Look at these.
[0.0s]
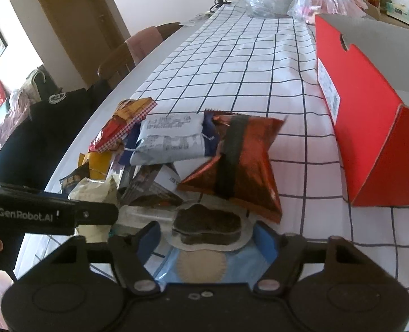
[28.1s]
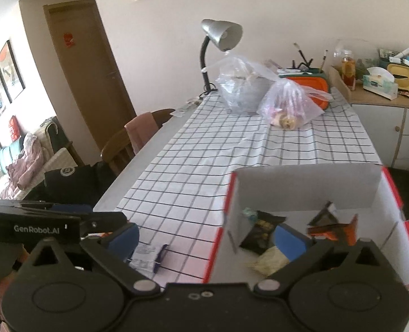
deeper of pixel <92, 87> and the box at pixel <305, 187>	pixel <92, 87>
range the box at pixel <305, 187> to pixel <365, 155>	0.273 m
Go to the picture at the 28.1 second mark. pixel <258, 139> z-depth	0.602 m
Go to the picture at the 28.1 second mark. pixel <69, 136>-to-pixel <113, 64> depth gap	0.554 m
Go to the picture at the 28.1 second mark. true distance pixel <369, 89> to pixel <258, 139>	0.632 m
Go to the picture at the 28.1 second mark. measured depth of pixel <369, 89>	0.668 m
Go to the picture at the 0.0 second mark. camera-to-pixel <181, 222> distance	0.159 m
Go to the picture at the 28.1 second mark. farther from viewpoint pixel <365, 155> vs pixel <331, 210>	pixel <365, 155>
